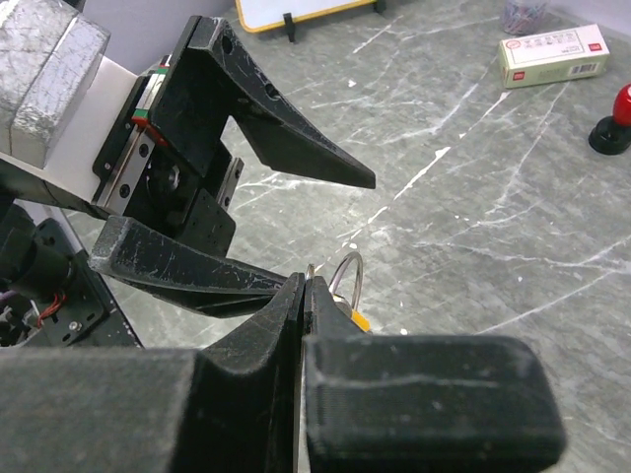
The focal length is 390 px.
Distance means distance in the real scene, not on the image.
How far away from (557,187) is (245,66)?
0.386 metres

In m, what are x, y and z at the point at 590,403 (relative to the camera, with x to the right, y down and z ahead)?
(0.234, 0.149, 0.336)

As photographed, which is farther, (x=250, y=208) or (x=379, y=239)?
(x=250, y=208)

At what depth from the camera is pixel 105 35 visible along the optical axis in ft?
0.389

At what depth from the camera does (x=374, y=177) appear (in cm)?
23.2

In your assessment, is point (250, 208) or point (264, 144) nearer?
point (264, 144)

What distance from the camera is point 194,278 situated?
0.552 ft

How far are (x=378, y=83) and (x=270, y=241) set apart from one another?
278 millimetres

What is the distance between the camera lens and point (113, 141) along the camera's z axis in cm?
16.2

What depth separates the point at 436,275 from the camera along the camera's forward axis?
0.413 m

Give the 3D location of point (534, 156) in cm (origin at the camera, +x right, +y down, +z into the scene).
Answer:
(24.9, -9.1, 45.3)

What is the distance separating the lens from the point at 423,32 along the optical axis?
581 millimetres

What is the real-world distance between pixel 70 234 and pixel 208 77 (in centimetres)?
46.7

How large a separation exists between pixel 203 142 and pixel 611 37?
583 millimetres

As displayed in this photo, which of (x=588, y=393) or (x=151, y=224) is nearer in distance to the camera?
(x=151, y=224)

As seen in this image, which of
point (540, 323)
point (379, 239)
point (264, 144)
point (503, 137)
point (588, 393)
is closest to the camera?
point (264, 144)

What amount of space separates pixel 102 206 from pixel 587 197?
460 millimetres

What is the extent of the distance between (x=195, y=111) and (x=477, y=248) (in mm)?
332

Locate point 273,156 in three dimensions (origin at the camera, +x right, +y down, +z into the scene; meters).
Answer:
(-0.030, -0.048, 0.238)

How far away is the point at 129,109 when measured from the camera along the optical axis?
0.166 meters

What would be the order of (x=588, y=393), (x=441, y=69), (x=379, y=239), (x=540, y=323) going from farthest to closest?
(x=441, y=69) → (x=379, y=239) → (x=540, y=323) → (x=588, y=393)

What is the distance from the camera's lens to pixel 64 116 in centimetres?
11.3

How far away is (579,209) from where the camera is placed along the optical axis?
41.4 cm
